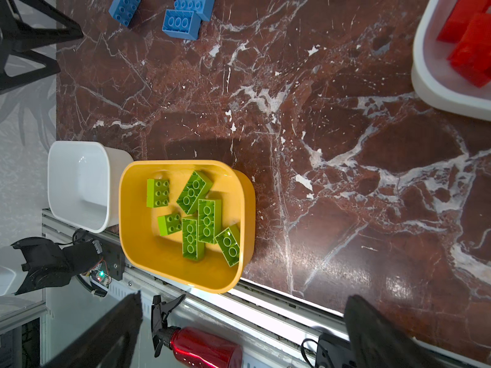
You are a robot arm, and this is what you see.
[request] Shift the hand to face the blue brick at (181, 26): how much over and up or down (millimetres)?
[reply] left by 92 and up by 153
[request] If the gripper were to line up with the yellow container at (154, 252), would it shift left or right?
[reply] left
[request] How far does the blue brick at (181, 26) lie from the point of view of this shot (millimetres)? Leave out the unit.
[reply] 343
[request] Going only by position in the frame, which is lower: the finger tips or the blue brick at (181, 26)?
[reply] the finger tips
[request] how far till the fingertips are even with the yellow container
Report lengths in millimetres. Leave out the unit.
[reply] 225
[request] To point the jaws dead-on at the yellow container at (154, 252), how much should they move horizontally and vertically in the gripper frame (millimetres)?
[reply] left by 151 and down by 183
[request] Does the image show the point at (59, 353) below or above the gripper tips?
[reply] below
